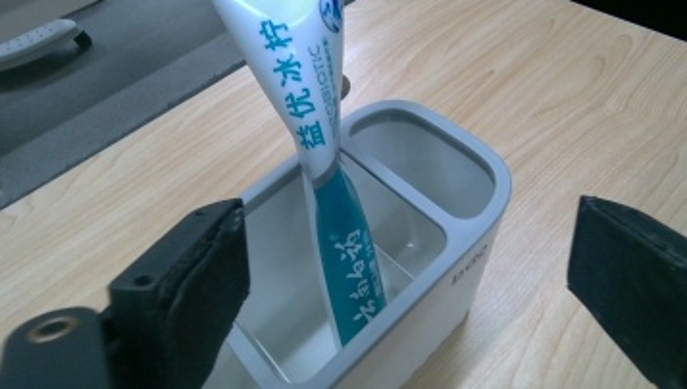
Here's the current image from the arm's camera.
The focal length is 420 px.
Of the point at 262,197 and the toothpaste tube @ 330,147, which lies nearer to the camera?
the toothpaste tube @ 330,147
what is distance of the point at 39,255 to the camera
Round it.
The depth is 30 cm.
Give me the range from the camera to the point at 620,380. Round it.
About 20 cm from the camera.
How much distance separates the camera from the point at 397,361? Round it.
The point at 397,361 sits about 16 cm away.
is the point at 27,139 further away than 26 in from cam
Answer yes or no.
yes
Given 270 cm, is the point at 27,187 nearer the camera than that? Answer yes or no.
yes
